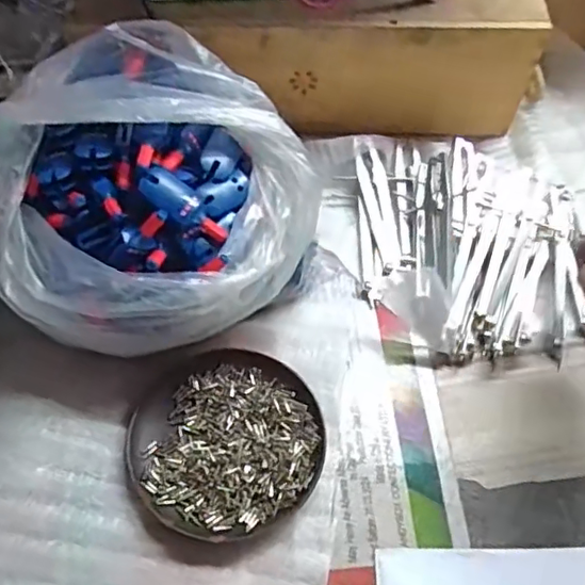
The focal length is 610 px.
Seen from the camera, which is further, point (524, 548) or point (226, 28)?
point (226, 28)

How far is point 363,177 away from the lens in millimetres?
475

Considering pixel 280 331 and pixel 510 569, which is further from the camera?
pixel 280 331

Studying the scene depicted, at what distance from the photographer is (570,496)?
1.218 ft

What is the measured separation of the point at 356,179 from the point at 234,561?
289 mm

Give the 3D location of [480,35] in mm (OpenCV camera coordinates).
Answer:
(134, -183, 454)

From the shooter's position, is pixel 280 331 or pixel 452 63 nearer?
pixel 280 331

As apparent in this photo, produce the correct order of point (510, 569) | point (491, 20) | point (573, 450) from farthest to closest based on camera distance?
point (491, 20), point (573, 450), point (510, 569)

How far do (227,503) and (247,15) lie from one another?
1.093 feet

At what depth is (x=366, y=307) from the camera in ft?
1.434

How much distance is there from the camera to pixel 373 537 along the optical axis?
1.169 feet

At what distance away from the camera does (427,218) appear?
447 millimetres

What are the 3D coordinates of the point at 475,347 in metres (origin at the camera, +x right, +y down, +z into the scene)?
(0.123, 0.038, 0.412)

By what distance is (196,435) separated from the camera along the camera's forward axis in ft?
1.247

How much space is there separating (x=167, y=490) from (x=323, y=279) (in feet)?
0.593

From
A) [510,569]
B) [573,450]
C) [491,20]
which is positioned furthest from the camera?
[491,20]

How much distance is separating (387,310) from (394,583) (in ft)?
0.590

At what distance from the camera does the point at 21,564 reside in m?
0.328

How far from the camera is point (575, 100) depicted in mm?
528

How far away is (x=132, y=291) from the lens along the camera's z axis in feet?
1.109

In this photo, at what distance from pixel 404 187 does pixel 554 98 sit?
0.169 m

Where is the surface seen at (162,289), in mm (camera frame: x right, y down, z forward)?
(-72, -1, 338)

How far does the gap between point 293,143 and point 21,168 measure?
0.163 m
